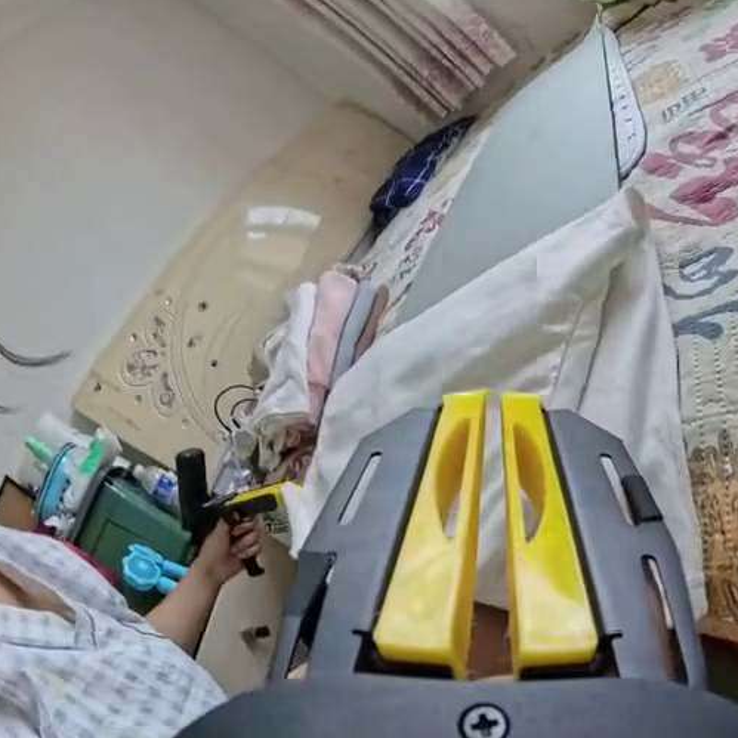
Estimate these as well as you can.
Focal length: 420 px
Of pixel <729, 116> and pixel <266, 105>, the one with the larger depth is pixel <266, 105>.
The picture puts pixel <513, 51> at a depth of 6 feet.
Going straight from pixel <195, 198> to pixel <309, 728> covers 8 feet.
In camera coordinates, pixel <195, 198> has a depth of 7 feet.
